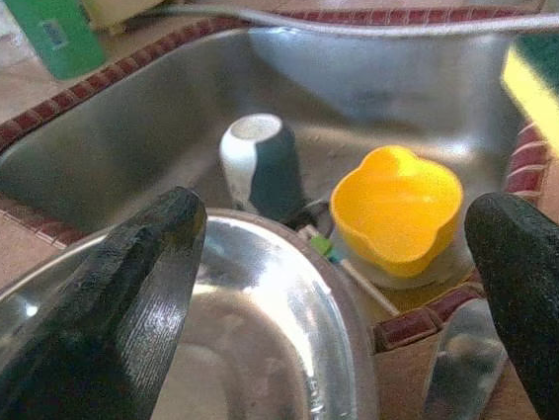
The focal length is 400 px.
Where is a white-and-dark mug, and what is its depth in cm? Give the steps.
Location: (258, 163)
Opposite edges: (225, 176), (298, 163)
Size in pixels = √((298 − 225)² + (176 − 163)²) = 74 px
Actual size ≈ 7.6 cm
Depth = focal length × actual size / size in pixels = 400 × 7.6 / 74 = 41.1 cm
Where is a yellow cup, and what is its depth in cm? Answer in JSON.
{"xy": [396, 202], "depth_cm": 34.8}
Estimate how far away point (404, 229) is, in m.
0.320
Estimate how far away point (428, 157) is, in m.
0.423
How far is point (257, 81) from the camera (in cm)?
49.9
